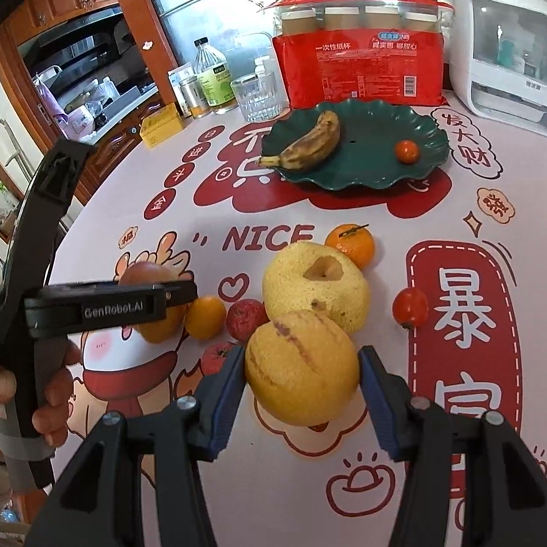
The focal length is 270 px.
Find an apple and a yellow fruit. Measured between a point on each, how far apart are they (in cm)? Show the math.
Apple: pixel (247, 315), depth ≈ 18.1 cm
Yellow fruit: pixel (302, 364), depth ≈ 9.9 cm
Gap in the image plane ≈ 3.9 cm
Depth gap = 18.1 − 9.9 = 8.2 cm
Straight-line distance = √(gap in the image plane² + depth gap²) = √(3.9² + 8.2²) = 9.1 cm
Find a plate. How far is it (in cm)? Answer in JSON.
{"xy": [362, 159], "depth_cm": 28.4}
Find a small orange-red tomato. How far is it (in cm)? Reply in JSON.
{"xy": [410, 305], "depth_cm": 16.8}
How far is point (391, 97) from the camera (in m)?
0.36
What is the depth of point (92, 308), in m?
0.10
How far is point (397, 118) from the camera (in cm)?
31.3
